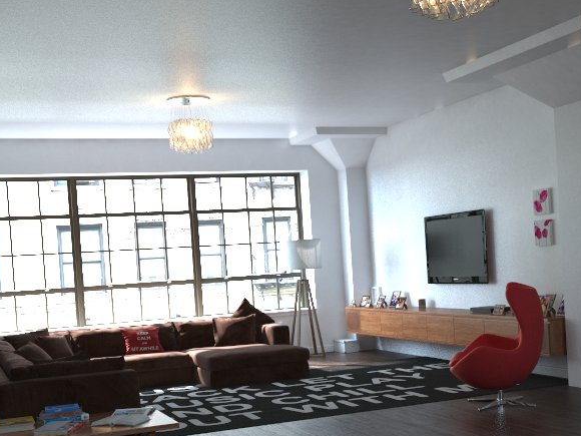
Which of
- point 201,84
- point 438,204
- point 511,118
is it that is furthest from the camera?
point 438,204

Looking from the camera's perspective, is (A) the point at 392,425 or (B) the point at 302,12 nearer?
(B) the point at 302,12

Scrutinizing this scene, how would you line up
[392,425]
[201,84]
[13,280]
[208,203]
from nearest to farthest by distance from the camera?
[392,425] → [201,84] → [13,280] → [208,203]

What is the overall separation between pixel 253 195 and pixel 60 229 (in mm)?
2658

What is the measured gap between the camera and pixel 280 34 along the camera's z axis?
6774mm

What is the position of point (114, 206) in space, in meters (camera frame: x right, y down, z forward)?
(-2.30, -0.14, 11.87)

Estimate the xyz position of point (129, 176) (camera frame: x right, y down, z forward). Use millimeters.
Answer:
(-2105, -530, 11898)

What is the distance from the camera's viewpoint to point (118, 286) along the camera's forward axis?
11770 mm

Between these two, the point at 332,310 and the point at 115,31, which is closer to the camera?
the point at 115,31

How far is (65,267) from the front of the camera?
11.6 m

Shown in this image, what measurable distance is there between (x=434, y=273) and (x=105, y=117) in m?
4.18

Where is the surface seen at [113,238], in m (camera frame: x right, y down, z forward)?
(-2.31, 0.27, 11.80)

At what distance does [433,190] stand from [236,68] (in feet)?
12.2

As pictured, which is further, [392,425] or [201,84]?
[201,84]

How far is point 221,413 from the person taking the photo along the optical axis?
7.72 m

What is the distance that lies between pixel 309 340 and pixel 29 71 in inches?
238

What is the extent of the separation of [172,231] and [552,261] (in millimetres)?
5433

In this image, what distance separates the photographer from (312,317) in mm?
12046

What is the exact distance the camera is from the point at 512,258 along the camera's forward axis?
363 inches

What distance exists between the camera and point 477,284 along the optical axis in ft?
32.4

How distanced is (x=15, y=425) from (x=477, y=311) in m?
5.17

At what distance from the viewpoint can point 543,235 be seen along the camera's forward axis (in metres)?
8.68

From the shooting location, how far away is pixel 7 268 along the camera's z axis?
37.1 feet
